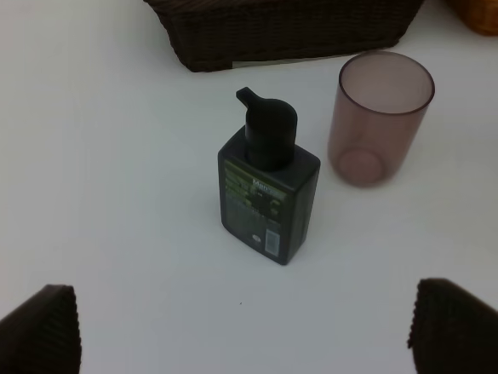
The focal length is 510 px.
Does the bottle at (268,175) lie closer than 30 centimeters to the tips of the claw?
yes
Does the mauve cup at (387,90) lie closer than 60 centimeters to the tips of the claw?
yes
